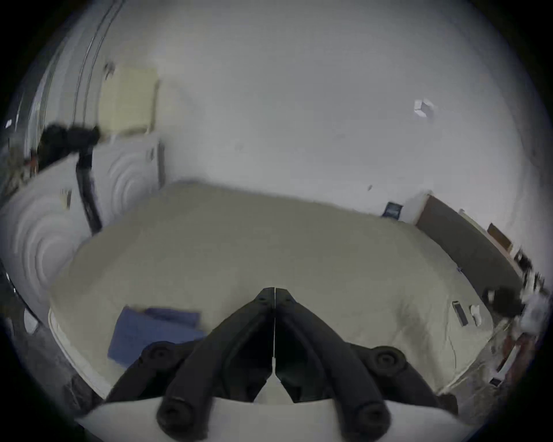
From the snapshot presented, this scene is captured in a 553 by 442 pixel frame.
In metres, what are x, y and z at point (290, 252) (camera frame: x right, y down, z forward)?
(0.051, 0.114, 0.593)

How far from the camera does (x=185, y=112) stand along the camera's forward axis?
872mm

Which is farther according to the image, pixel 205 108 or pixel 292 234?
pixel 205 108

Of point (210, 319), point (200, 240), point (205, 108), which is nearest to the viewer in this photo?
point (210, 319)

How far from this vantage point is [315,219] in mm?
876

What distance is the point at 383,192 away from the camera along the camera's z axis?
1.094 meters

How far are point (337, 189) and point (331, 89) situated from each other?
2.285 ft

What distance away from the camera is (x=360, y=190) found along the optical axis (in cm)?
110.2

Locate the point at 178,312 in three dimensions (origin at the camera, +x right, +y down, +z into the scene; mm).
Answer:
(-240, 221, 312)

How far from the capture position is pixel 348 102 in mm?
806

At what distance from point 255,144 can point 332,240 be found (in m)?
0.759

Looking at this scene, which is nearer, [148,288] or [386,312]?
[148,288]

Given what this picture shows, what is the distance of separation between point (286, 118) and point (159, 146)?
38.86 inches

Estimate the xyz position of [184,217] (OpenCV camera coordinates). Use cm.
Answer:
(-41.2, -1.9, 65.2)

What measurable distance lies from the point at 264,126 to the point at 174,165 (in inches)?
29.36

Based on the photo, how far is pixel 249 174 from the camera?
1.087m

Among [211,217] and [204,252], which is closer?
[204,252]

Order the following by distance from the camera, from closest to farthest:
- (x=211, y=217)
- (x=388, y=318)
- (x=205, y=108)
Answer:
(x=388, y=318), (x=211, y=217), (x=205, y=108)

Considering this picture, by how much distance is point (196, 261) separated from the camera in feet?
1.526

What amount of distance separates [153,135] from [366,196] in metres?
1.602

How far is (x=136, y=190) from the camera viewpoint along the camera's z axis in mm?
778

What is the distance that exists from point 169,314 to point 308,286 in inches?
15.43

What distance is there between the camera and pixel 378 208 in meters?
1.156
